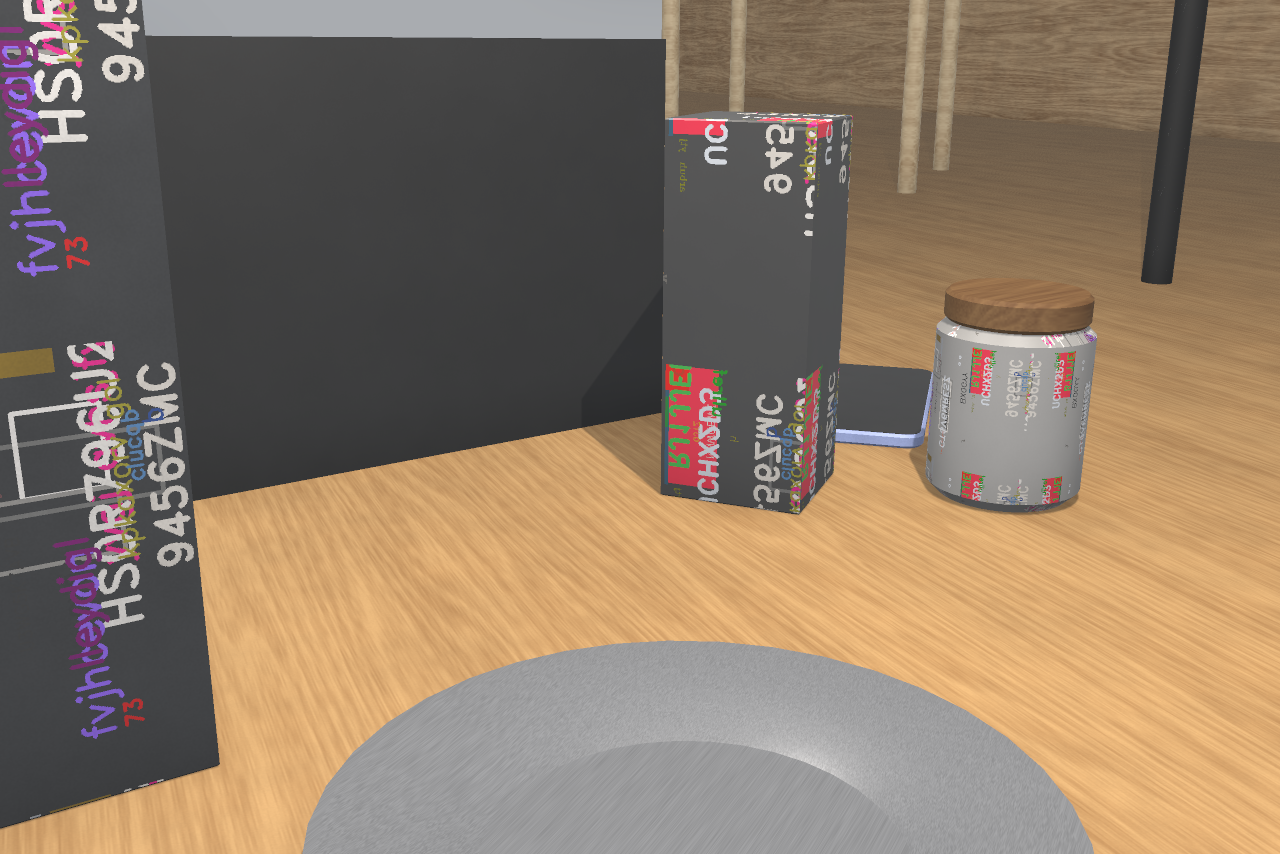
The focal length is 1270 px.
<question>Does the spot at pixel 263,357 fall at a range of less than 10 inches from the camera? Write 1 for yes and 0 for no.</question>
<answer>0</answer>
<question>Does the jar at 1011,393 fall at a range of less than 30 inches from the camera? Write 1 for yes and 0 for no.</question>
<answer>1</answer>
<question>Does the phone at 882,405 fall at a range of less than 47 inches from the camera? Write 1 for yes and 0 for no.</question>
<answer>1</answer>
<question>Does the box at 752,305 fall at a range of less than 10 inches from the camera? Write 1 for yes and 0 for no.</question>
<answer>0</answer>
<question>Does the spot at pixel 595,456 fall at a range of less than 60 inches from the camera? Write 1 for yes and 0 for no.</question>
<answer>1</answer>
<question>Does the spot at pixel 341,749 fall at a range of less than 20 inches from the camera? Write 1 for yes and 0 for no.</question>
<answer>1</answer>
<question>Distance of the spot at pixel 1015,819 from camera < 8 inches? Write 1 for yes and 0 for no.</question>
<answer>0</answer>
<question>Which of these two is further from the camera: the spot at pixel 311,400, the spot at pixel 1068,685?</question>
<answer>the spot at pixel 311,400</answer>
